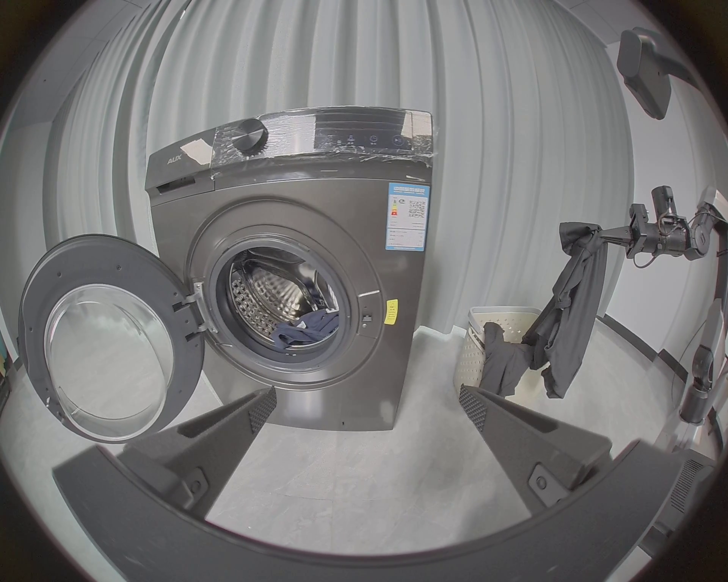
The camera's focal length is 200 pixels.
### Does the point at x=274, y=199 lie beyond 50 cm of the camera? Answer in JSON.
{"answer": false}

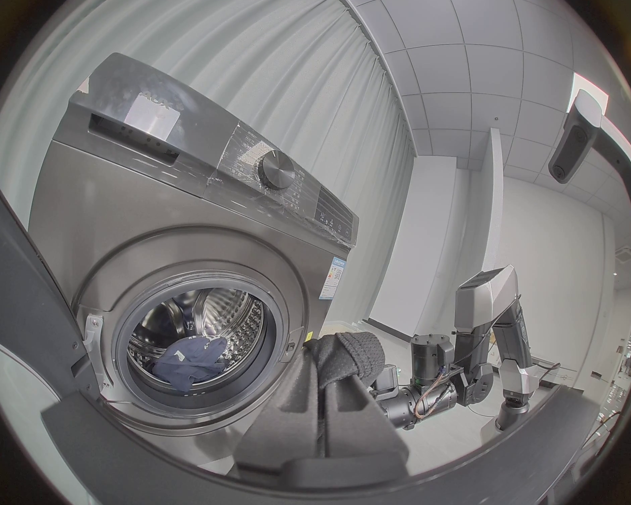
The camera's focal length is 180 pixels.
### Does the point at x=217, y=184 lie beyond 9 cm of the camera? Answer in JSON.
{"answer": true}

